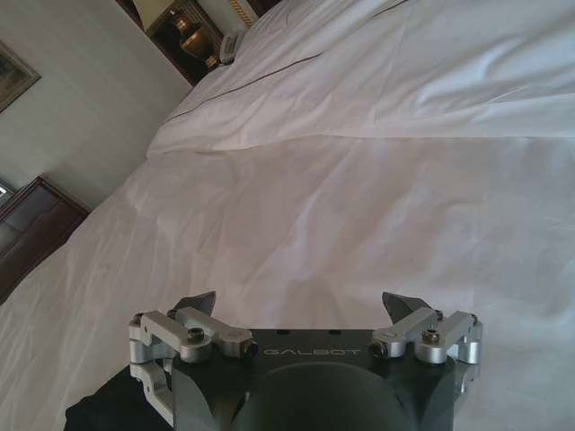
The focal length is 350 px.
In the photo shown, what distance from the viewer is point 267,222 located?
0.479 meters

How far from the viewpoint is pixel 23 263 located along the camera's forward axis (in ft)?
8.661

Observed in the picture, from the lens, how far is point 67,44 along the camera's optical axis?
2.980 m

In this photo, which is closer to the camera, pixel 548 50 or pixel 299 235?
pixel 548 50

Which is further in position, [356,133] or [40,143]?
[40,143]

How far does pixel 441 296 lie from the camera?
0.889ft

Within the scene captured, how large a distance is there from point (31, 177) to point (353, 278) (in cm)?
348.5

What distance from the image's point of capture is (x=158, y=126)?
11.245 feet

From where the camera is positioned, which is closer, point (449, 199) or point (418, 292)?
point (418, 292)

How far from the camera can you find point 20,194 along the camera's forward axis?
2.575 metres

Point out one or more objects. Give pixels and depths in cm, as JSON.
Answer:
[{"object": "shirt", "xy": [99, 413], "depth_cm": 42.8}]

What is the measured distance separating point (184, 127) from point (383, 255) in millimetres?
988

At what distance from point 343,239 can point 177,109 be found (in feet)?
3.917

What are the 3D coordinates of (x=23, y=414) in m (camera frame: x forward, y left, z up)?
(0.562, 0.417, -0.315)

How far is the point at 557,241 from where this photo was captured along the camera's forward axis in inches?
9.51

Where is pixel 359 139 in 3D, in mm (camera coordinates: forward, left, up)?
(483, -105, 109)

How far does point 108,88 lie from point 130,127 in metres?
0.386

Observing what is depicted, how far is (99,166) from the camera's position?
3.248 meters
